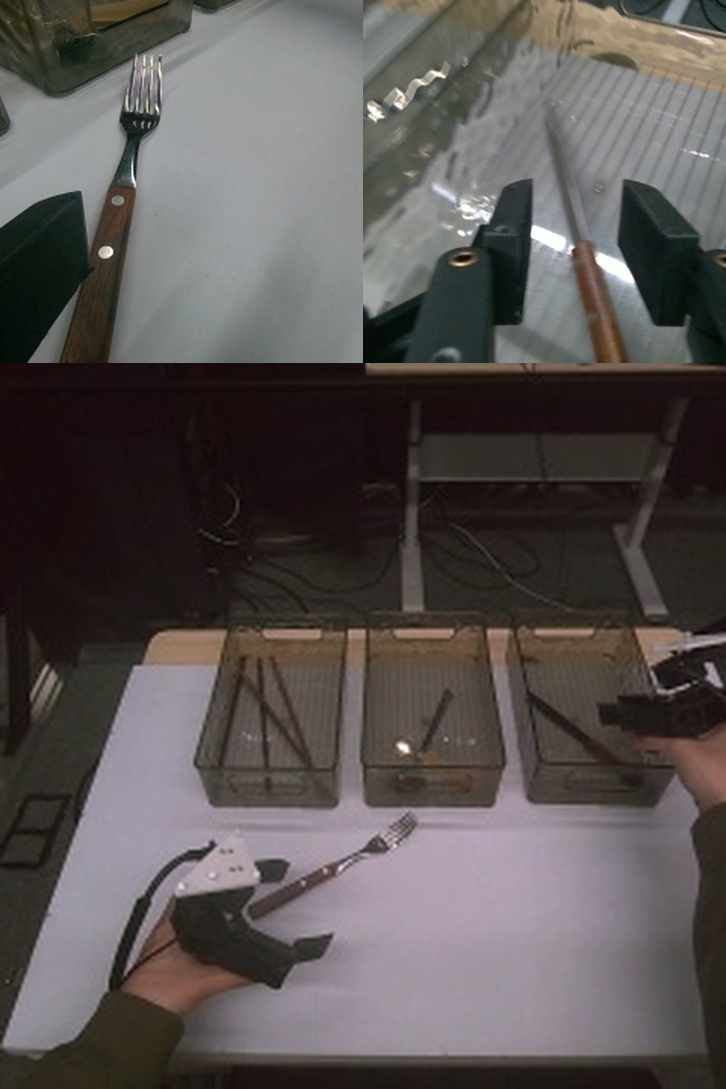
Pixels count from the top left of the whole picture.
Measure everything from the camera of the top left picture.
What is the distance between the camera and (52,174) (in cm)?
17.7

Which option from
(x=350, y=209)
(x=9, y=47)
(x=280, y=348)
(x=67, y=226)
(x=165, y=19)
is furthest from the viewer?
(x=165, y=19)

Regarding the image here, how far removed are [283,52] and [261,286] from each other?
222mm

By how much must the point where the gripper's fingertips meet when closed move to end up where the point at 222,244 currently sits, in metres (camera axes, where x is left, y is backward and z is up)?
(0.000, -0.044, -0.023)

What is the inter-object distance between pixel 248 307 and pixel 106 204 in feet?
0.26

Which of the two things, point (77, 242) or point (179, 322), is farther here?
point (179, 322)

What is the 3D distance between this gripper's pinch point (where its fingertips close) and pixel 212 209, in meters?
0.06

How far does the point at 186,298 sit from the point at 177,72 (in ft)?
0.56

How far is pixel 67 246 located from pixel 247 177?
0.411 ft

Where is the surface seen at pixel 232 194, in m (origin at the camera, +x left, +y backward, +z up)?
(-0.028, -0.176, -0.007)

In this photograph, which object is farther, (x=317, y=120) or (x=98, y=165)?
(x=317, y=120)

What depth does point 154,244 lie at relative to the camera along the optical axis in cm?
15.4

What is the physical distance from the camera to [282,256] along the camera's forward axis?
0.15m

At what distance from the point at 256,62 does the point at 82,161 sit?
0.17m

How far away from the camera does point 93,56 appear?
0.22m

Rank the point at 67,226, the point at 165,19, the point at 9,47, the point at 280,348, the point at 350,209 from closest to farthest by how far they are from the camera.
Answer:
1. the point at 67,226
2. the point at 280,348
3. the point at 350,209
4. the point at 9,47
5. the point at 165,19

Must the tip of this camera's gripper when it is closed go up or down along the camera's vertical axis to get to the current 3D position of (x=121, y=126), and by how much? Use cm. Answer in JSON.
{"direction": "up", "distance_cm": 4.1}

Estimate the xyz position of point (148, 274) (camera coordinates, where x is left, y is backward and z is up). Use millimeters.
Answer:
(14, -145, -41)

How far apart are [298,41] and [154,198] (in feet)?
0.76

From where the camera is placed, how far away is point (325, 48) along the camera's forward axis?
0.974 feet

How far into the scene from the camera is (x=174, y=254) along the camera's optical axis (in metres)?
0.15

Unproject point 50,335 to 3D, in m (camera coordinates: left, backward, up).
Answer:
(0.049, -0.127, -0.058)

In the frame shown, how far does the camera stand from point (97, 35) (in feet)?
0.70

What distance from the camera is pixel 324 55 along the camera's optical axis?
0.949 feet

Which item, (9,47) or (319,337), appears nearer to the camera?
(319,337)

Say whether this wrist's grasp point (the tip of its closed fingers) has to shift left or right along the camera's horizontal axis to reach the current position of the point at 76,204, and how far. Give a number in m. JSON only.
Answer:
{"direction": "left", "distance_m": 0.046}

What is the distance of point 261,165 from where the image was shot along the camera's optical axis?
19.2cm
